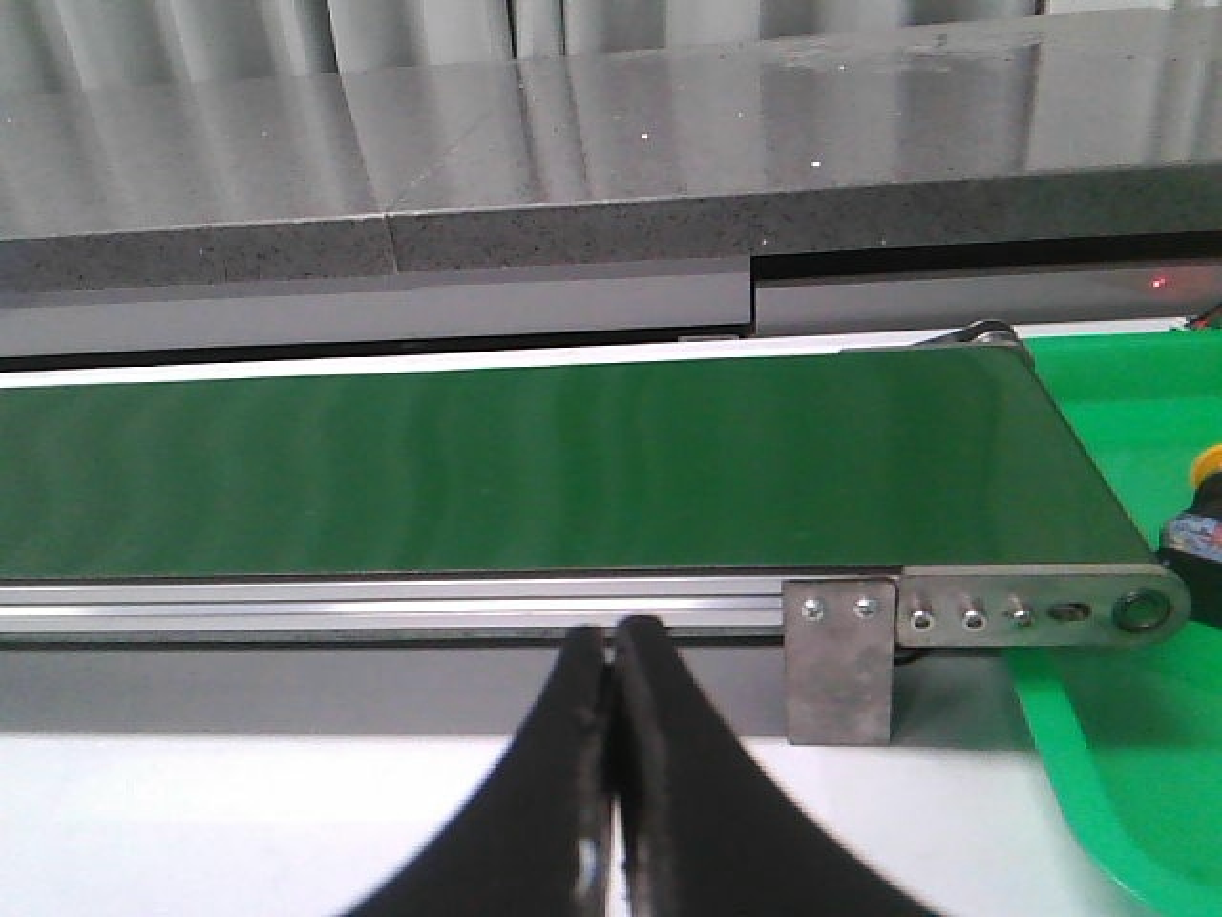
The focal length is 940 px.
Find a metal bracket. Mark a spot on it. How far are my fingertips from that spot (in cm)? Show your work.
Where the fingertips would meet: pixel (629, 694), depth ≈ 11.7 cm
Metal bracket: pixel (841, 661), depth ≈ 30.2 cm
Forward = object depth - fingertip depth = 30.2 - 11.7 = 18.5 cm
Right of the fingertips ≈ 7.3 cm
Down from the fingertips ≈ 4.0 cm
Total distance = √(forward² + right² + down²) = √(18.5² + 7.3² + 4.0²) = 20.3 cm
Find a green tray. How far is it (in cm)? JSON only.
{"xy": [1117, 747], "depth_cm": 30.5}
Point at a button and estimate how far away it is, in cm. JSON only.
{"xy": [1209, 467], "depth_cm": 39.4}
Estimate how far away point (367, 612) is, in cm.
31.4
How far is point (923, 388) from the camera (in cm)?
38.4
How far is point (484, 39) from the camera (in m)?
1.121
